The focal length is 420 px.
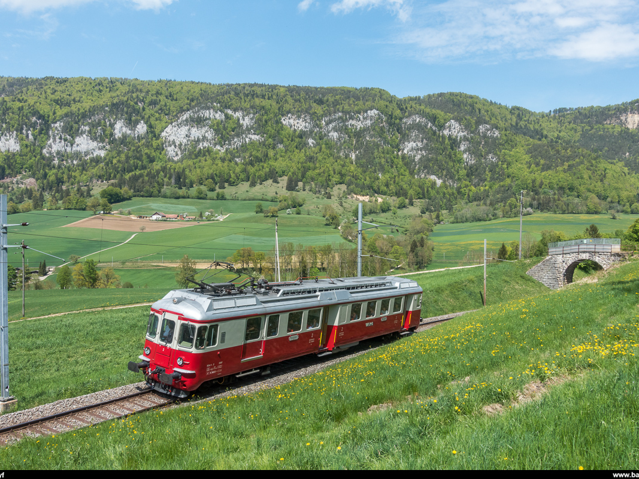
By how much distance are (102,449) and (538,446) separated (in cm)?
782

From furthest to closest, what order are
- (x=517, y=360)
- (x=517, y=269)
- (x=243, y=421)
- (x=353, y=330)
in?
(x=517, y=269), (x=353, y=330), (x=517, y=360), (x=243, y=421)

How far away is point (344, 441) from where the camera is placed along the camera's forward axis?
7.17 m

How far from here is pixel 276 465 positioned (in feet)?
19.5

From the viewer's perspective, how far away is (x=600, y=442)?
15.6ft

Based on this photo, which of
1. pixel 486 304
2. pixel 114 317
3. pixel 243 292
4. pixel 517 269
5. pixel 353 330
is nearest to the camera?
pixel 243 292

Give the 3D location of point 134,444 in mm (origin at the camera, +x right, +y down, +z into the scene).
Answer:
(-3690, 4098, 8375)

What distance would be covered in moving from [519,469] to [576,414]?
77.6 inches

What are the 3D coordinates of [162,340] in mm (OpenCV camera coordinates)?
(-5697, 3677, 15252)

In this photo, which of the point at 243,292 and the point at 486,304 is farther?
the point at 486,304

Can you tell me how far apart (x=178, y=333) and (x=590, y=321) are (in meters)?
15.1

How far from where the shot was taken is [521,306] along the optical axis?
72.4ft

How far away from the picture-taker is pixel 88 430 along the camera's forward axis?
436 inches

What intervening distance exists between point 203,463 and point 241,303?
930cm

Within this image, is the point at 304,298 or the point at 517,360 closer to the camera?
the point at 517,360

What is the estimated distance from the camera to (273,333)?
17123 millimetres

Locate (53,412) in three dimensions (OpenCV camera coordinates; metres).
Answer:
(-8.48, 5.53, 13.36)

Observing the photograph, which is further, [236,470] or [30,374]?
[30,374]

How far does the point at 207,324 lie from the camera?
14.6m

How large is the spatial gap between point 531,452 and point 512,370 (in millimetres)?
6249

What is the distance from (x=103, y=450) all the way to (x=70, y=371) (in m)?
14.0

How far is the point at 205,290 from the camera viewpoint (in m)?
16.6

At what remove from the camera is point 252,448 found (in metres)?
7.78
